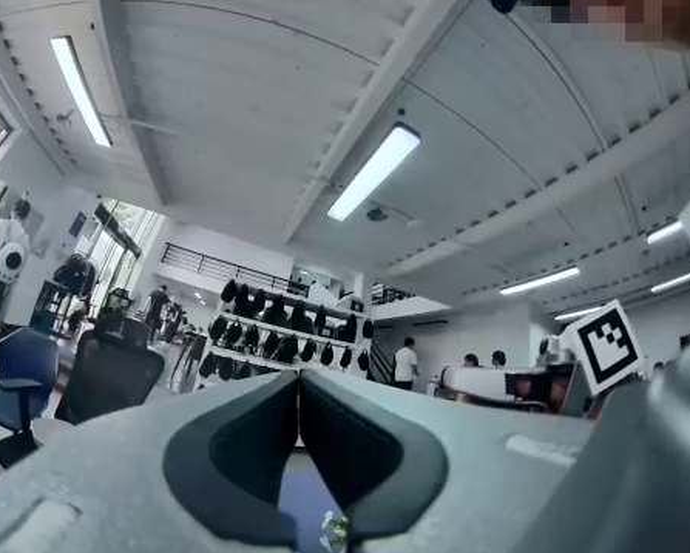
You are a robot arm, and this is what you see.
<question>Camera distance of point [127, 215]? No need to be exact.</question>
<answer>Approximately 394 centimetres.</answer>
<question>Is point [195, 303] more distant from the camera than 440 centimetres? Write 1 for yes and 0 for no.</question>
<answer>1</answer>
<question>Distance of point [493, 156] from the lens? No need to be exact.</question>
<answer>That's 179 centimetres.</answer>
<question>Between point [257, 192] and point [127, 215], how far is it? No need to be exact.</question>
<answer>It's about 426 centimetres.</answer>
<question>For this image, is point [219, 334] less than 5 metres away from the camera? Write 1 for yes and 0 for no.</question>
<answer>1</answer>
